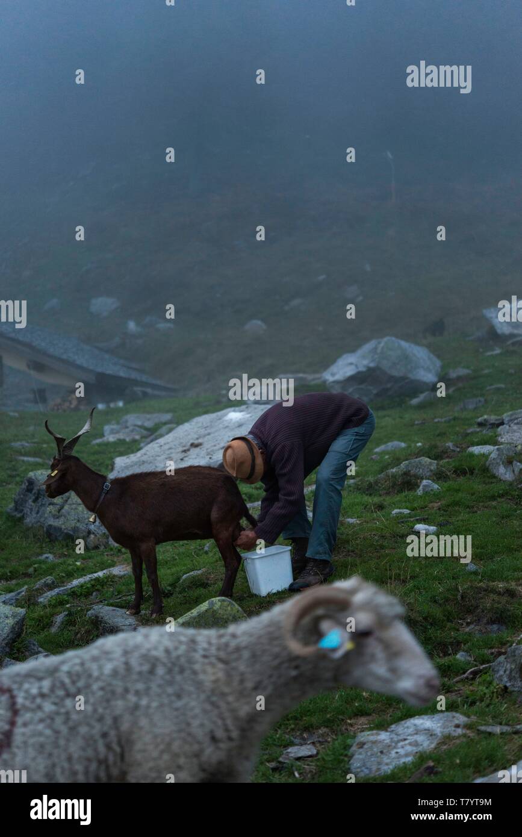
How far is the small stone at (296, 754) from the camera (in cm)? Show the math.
Edges: (279, 757), (317, 750)
Real size ≈ 29.0 cm
Size in the image = √((317 - 279)² + (757 - 750)²) = 39 px
Focal length ≈ 830 px
Distance from the camera = focal length × real size / size in the image = 830 × 29.0 / 39 = 617.2 cm
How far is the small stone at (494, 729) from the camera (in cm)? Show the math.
Edges: (477, 730), (515, 730)
Real size ≈ 26.9 cm
Size in the image = 515 - 477 = 38 px
Distance from the camera = focal length × real size / size in the image = 830 × 26.9 / 38 = 587.6 cm
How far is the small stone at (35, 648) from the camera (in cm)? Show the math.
Edges: (24, 652), (48, 652)
Real size ≈ 23.9 cm
Size in the image = 48 - 24 = 24 px
Distance from the camera = focal length × real size / size in the image = 830 × 23.9 / 24 = 826.5 cm
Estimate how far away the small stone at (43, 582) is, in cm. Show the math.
Edges: (33, 588), (55, 580)
Real size ≈ 31.1 cm
Size in the image = √((55 - 33)² + (588 - 580)²) = 23 px
Distance from the camera = focal length × real size / size in the image = 830 × 31.1 / 23 = 1122.3 cm
